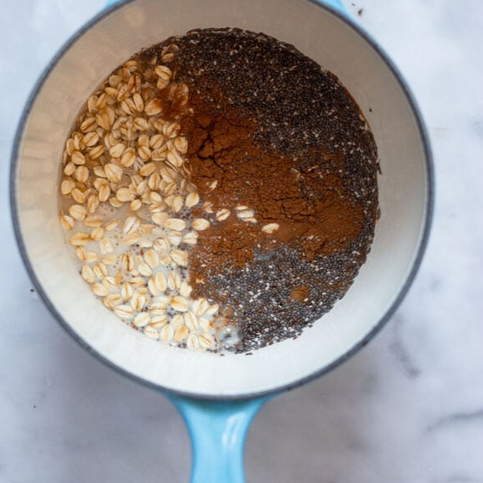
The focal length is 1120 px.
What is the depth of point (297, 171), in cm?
51.6
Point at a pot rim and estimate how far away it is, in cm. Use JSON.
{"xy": [407, 95], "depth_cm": 44.8}
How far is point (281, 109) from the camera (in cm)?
51.4
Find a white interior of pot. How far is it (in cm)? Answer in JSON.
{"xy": [332, 58], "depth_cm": 49.4}
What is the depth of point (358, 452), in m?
0.528
